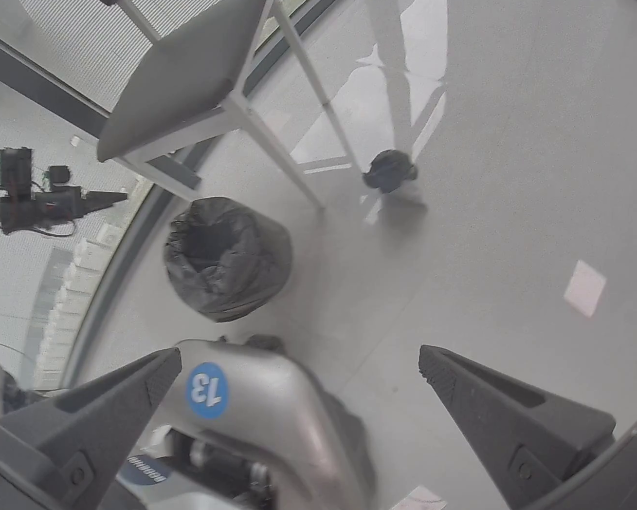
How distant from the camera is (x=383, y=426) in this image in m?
0.50

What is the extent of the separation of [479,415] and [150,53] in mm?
774

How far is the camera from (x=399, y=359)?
521mm

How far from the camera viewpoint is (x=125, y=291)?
0.88m

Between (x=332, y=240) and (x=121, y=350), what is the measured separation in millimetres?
959

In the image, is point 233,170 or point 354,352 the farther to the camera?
point 233,170

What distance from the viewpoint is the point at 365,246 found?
1.976 feet

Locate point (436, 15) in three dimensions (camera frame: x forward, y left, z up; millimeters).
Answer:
(647, -474, 879)

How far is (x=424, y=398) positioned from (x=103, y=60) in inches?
49.28

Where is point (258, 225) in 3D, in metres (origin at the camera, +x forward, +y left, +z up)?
(0.517, 0.127, 0.061)

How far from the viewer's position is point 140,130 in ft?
1.03

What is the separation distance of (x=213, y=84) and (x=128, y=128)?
21.0cm

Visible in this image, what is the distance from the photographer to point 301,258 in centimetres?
65.1

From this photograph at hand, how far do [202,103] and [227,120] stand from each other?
0.05 m

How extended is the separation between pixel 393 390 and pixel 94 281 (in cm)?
117.9

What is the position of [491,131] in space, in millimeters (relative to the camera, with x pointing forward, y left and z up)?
(539, -463, 309)

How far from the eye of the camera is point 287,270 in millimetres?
598

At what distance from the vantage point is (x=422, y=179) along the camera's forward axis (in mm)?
584

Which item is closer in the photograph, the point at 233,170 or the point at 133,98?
the point at 133,98

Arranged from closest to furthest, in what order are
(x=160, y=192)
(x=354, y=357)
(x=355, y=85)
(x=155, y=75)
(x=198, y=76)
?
(x=198, y=76), (x=155, y=75), (x=354, y=357), (x=355, y=85), (x=160, y=192)

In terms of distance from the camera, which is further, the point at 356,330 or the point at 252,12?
the point at 356,330

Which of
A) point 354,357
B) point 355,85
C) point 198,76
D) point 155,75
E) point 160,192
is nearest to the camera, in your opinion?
point 198,76

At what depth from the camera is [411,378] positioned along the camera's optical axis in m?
0.50
